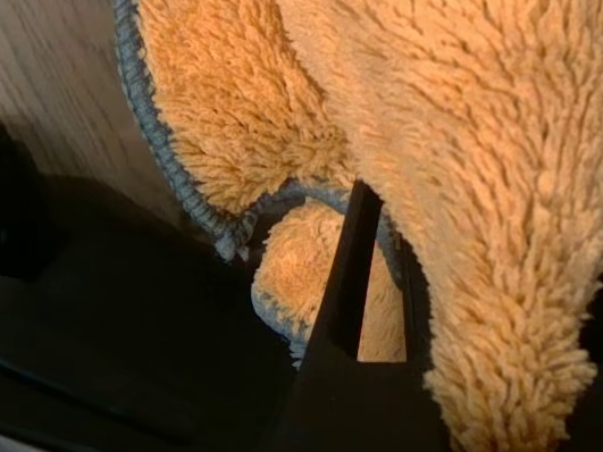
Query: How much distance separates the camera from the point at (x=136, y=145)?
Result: approximately 53.5 centimeters
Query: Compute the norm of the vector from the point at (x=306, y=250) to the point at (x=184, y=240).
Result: approximately 46.4 centimeters
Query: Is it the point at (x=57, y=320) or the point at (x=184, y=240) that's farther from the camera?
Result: the point at (x=184, y=240)
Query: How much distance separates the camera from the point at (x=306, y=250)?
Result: approximately 12.4 centimeters
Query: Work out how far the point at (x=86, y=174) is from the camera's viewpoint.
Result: approximately 56.3 centimeters
